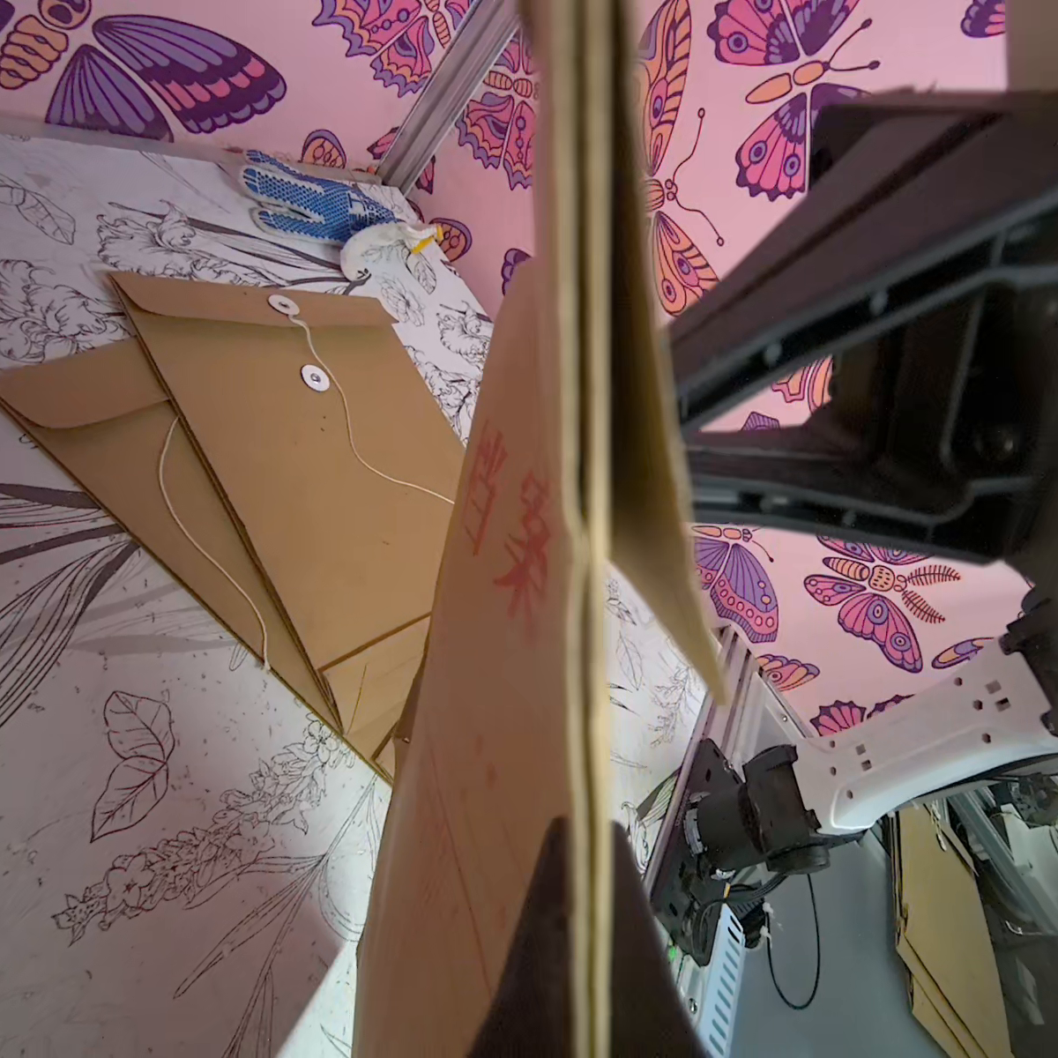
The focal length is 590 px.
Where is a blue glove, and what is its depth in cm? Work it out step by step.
Location: (326, 211)
Edges: (243, 184), (366, 227)
Apparent size = sqrt((366 - 243)**2 + (227 - 184)**2) = 130 px
Real size ~ 12.3 cm
Depth = focal length * real size / apparent size = 590 * 12.3 / 130 = 55.8 cm
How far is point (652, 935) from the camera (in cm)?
6.9
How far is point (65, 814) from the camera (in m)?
0.272
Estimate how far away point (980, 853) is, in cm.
117.0
